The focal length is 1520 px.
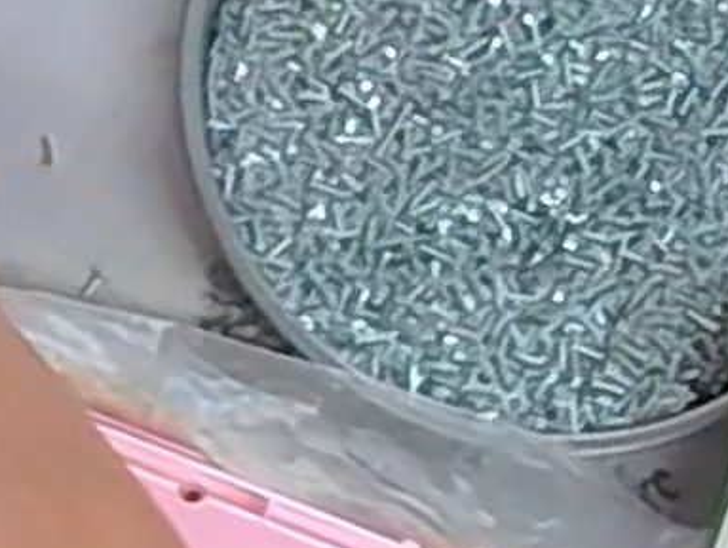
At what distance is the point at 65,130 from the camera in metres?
0.299

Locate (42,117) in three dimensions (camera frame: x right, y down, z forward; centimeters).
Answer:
(-6.2, -3.0, 30.0)

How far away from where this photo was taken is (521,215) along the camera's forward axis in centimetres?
29.7

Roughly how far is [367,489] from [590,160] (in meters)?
0.082

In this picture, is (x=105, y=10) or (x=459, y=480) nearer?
(x=459, y=480)

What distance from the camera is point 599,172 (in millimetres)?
297

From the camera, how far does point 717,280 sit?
28.6cm

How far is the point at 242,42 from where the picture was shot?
29.0cm

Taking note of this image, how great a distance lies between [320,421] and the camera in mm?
262

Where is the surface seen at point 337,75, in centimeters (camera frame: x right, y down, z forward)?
(-0.5, -3.8, 29.0)

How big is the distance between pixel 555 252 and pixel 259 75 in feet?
0.216

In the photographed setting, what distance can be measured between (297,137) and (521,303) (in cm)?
5.3

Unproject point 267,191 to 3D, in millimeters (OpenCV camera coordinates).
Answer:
(-18, -15, 284)

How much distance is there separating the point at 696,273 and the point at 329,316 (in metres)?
0.070

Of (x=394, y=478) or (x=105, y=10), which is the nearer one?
(x=394, y=478)

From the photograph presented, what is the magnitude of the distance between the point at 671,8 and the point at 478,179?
2.05 inches

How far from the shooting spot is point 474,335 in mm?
282

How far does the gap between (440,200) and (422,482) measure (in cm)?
6.0

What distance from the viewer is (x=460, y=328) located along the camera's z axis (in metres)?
0.283

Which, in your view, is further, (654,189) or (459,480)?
(654,189)

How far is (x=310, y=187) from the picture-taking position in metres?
0.288
